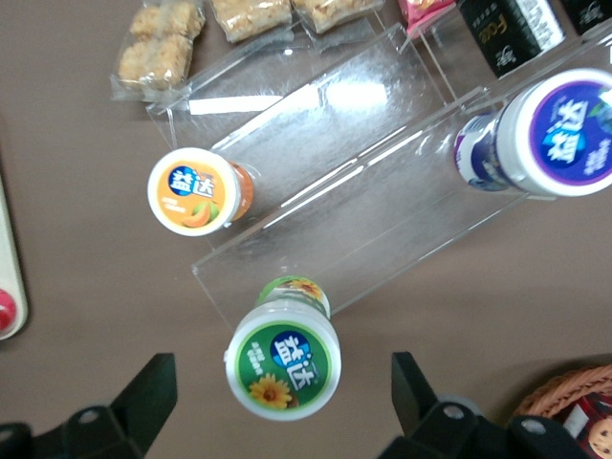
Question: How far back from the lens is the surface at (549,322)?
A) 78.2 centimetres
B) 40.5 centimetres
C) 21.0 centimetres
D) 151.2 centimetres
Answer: B)

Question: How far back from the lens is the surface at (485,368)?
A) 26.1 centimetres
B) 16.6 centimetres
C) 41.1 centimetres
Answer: C)

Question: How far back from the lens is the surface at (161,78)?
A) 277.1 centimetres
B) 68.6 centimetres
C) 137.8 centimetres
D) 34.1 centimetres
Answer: D)

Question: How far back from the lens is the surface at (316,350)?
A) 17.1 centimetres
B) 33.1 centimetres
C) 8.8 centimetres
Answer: A)

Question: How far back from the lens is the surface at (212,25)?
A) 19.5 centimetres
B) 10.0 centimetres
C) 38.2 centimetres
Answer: C)

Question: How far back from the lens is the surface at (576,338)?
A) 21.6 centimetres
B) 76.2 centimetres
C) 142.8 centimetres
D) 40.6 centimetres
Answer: D)

